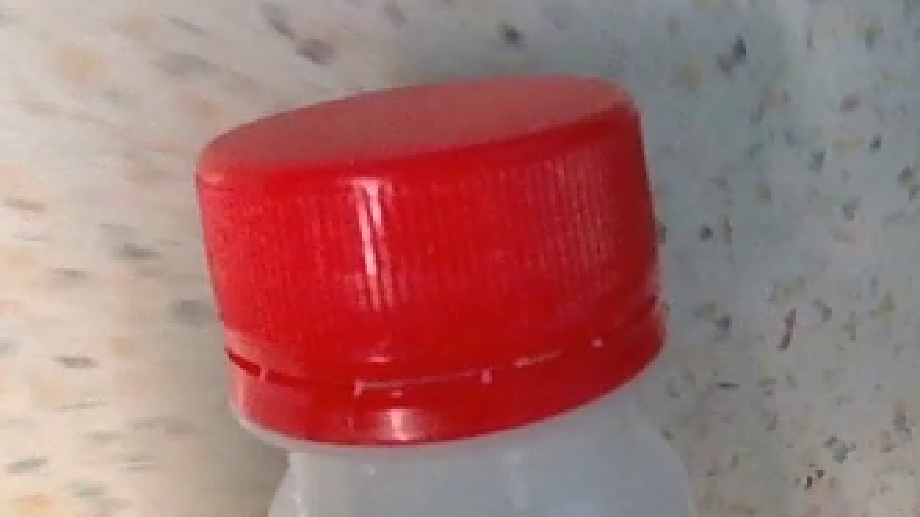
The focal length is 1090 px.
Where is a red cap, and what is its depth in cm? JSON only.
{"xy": [429, 264], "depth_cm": 6.9}
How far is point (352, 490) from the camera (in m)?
0.075
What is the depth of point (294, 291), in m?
0.071
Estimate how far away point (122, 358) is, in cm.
10.0
